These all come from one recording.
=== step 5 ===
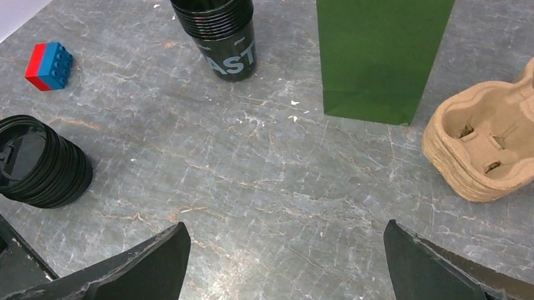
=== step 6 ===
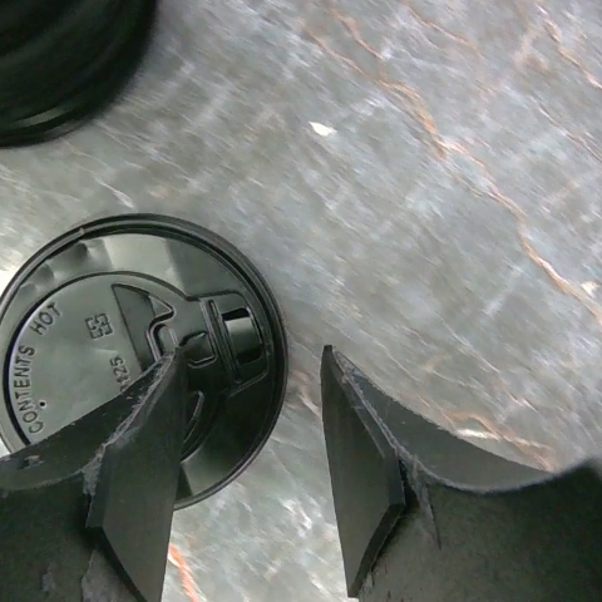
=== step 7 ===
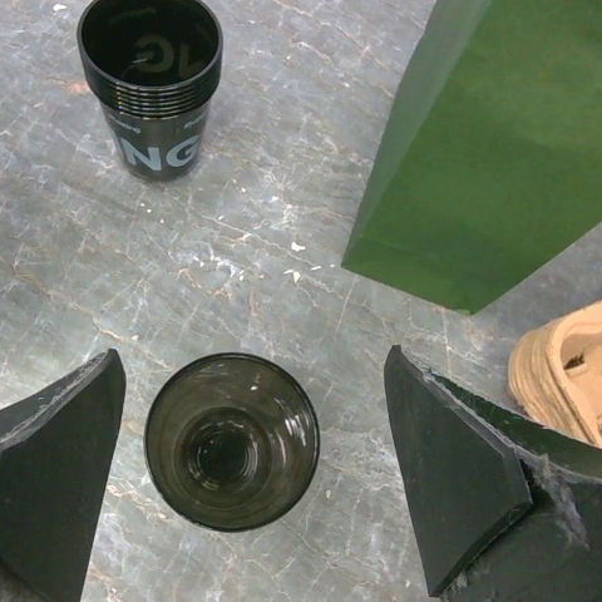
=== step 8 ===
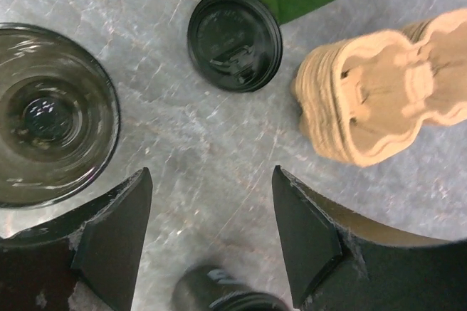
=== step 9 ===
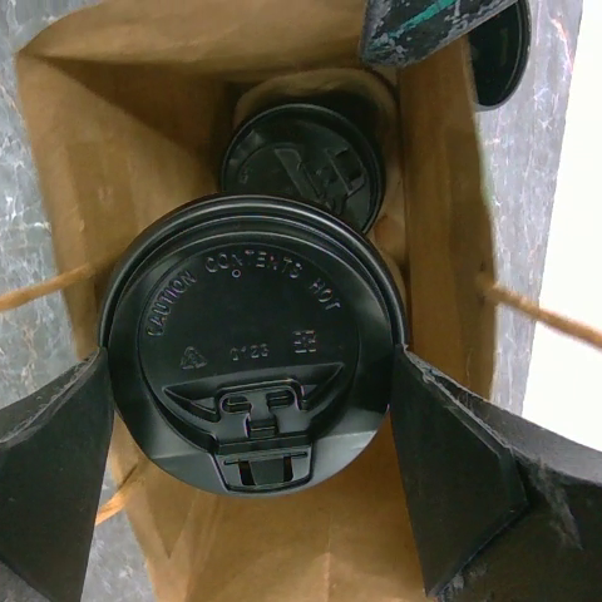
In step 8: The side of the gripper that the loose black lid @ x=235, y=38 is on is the right.
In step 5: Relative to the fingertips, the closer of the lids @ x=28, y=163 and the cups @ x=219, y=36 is the cups.
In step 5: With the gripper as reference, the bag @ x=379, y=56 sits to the right.
